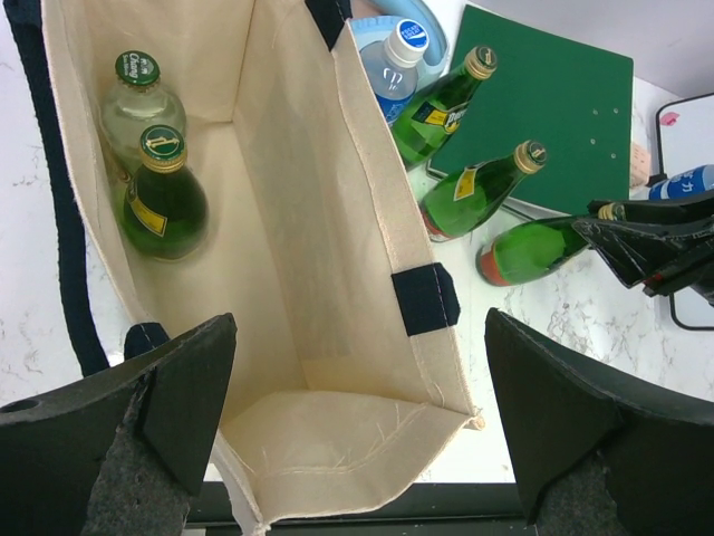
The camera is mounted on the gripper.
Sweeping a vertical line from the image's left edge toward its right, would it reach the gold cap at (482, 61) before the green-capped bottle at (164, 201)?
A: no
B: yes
A
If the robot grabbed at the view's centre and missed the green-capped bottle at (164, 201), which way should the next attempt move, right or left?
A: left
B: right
A
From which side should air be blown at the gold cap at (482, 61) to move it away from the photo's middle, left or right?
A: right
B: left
B
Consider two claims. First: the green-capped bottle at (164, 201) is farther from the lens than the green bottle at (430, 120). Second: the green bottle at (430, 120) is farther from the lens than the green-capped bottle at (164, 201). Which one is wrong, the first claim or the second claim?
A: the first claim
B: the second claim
A
